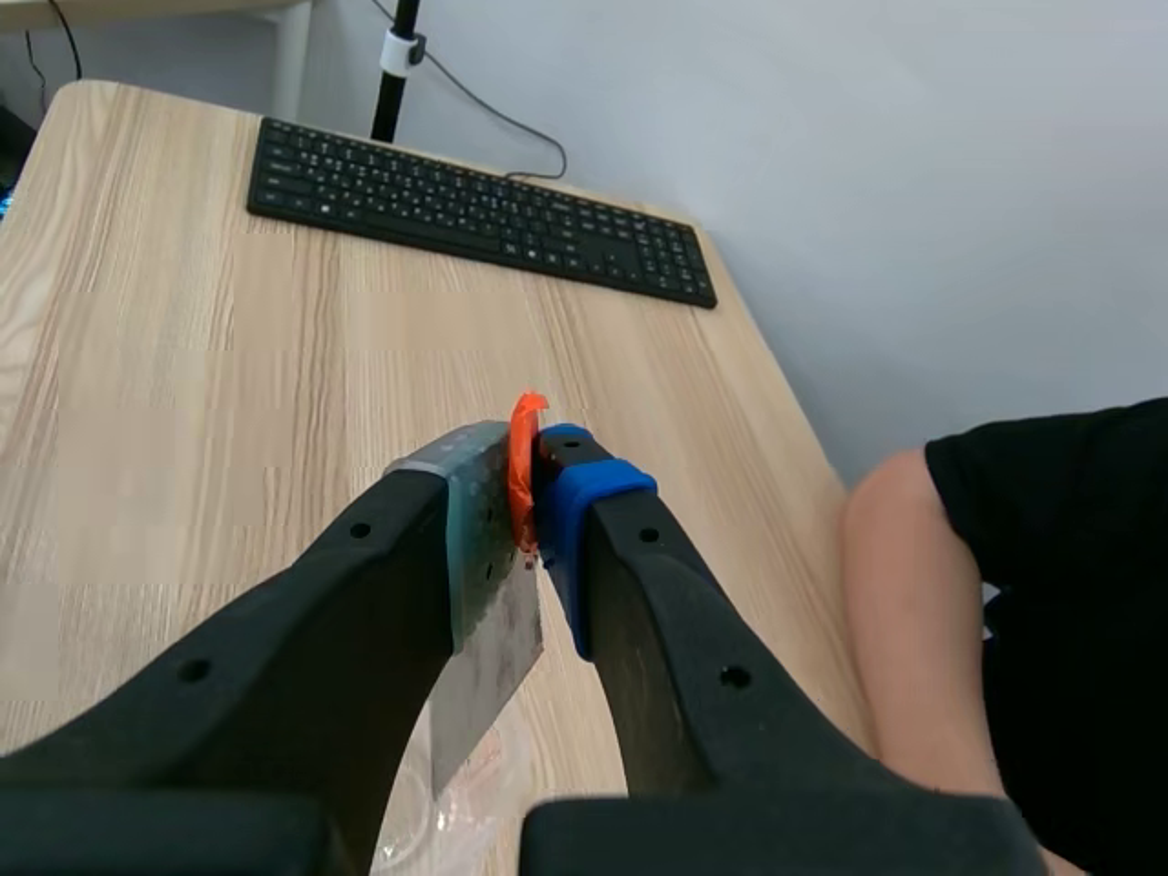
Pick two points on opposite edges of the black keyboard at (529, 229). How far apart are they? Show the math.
Actual size ≈ 40.9 cm
Edge pixels: (253, 164), (706, 271)
Apparent size = √((706 − 253)² + (271 − 164)²) = 465 px
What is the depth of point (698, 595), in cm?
7.7
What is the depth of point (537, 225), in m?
0.643
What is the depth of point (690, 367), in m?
0.620
